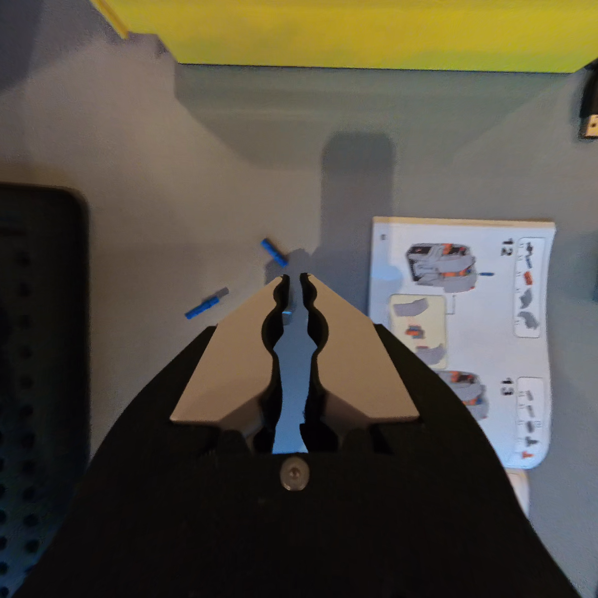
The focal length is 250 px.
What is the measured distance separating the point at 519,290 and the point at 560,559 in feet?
0.72

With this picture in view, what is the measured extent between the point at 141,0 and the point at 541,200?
26.5 centimetres

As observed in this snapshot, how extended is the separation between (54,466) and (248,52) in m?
0.32

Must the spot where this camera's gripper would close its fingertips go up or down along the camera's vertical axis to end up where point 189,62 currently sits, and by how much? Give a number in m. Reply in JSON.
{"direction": "up", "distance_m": 0.146}

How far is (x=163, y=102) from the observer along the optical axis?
175 millimetres

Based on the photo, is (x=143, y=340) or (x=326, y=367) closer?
(x=326, y=367)

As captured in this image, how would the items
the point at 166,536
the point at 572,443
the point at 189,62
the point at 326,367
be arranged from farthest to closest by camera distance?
the point at 572,443
the point at 189,62
the point at 326,367
the point at 166,536

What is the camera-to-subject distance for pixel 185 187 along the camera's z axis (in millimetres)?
181

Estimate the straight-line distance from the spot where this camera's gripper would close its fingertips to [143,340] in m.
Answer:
0.13

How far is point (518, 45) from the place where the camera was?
0.14 meters

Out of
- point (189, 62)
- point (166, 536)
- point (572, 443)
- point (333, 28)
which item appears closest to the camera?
point (166, 536)

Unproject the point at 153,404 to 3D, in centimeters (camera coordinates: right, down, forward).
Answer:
(-3.9, 2.8, 6.7)

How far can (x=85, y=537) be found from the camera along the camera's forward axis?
0.148ft

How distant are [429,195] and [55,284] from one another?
0.879 feet

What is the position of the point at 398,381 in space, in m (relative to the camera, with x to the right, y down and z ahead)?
(0.029, 0.024, 0.074)

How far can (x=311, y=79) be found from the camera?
17.1cm

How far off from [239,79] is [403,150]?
12.4 cm

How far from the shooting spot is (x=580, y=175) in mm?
173

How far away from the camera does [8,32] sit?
173mm

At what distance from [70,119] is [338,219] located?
0.664 feet

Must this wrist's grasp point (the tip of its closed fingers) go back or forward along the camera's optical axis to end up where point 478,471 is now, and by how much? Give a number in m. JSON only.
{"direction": "back", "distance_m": 0.099}

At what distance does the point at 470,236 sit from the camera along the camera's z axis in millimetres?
177

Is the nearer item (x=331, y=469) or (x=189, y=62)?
(x=331, y=469)

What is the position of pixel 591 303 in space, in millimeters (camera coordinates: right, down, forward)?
(211, 3, 181)

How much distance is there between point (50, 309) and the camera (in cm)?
17.4

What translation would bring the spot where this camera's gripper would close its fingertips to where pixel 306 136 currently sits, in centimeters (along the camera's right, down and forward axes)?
(0.7, -10.0, 2.2)

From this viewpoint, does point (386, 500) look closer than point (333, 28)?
Yes
